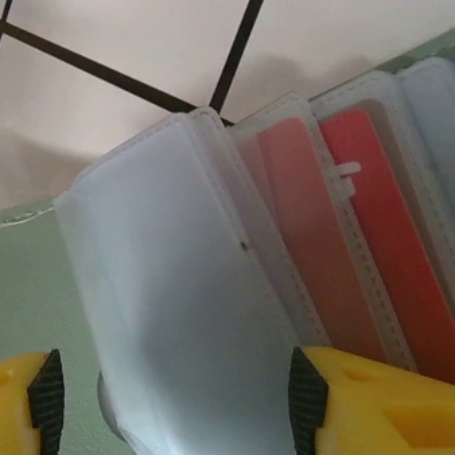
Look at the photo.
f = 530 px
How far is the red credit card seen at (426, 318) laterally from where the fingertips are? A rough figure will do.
Probably 4 cm right.

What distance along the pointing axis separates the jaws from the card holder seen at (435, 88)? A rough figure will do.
About 3 cm.

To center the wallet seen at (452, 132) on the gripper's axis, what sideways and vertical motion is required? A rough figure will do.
Go 5 cm right and 4 cm up.

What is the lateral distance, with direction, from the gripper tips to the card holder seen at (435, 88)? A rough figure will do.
Best guess: 5 cm right.

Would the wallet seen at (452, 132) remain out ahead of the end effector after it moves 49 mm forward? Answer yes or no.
no

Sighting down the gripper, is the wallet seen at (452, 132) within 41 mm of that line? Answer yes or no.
no

